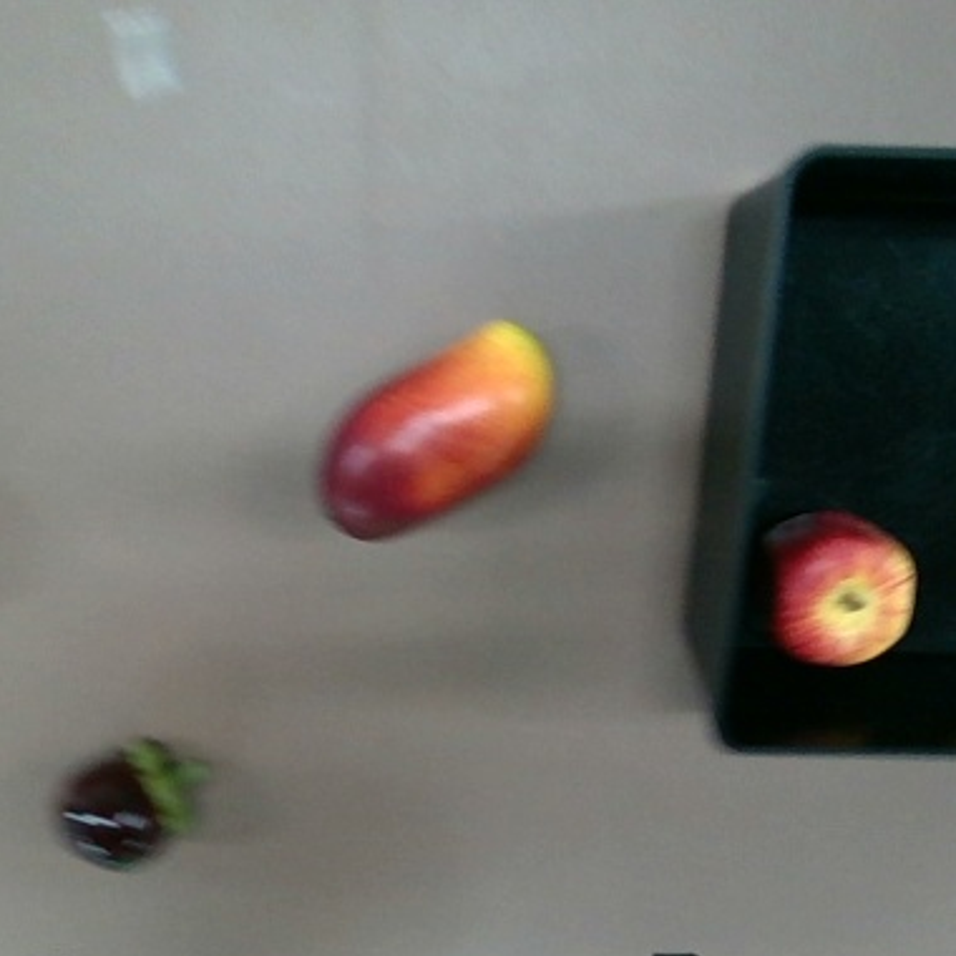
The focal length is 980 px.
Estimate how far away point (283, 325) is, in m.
0.45
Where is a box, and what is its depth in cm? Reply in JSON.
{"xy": [917, 298], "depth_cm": 44.6}
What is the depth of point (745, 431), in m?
0.38
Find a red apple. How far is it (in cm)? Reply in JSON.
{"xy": [844, 577], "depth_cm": 42.6}
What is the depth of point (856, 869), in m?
0.56
